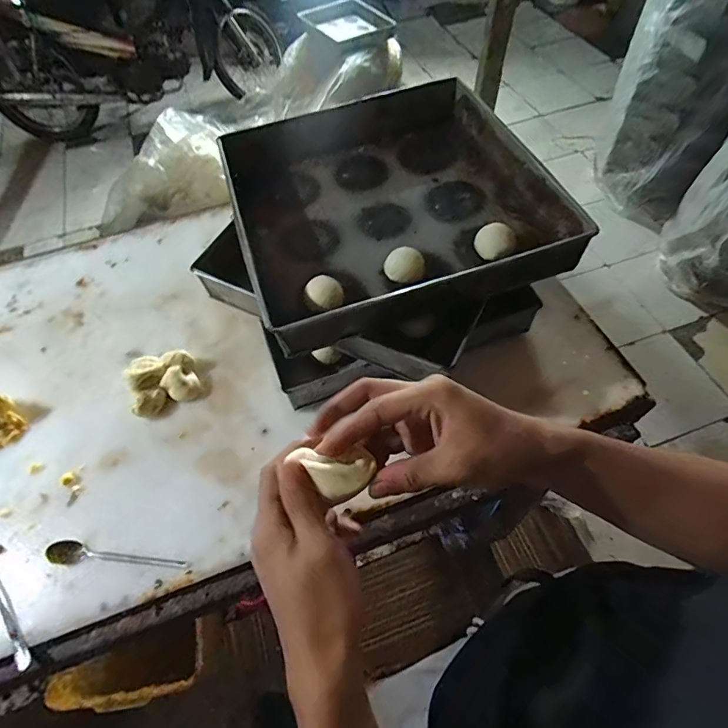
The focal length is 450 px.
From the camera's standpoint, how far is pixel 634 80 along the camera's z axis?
6.369 feet

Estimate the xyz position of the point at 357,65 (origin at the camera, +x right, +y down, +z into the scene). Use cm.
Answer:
(-3.3, -160.1, 239.3)

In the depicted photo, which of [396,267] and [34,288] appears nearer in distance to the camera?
[396,267]

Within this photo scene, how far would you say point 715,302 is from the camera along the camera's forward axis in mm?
1907

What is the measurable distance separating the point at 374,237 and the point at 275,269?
154 mm

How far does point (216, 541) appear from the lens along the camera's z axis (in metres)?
0.602

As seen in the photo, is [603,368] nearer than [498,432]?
No

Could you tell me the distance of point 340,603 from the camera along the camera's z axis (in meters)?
0.279

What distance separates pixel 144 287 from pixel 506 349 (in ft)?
2.196

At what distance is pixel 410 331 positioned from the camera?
2.193 feet

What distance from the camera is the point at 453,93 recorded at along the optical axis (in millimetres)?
745

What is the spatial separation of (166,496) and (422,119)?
0.734 meters

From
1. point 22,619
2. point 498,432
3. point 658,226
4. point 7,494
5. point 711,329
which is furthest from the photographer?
point 658,226

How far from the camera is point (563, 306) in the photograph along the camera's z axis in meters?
0.755

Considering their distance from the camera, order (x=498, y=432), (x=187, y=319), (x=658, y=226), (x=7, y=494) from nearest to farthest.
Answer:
(x=498, y=432), (x=7, y=494), (x=187, y=319), (x=658, y=226)

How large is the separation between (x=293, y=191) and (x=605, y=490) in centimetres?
61.3

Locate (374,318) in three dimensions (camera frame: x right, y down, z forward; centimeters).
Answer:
(1.5, -6.7, 66.0)

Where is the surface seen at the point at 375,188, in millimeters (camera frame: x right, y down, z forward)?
(19, -285, 725)

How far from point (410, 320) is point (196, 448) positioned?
36.9cm

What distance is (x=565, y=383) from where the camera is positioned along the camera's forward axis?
26.82 inches

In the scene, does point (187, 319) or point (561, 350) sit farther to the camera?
point (187, 319)

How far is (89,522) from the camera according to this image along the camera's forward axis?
61.3 centimetres

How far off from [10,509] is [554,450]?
71.2cm
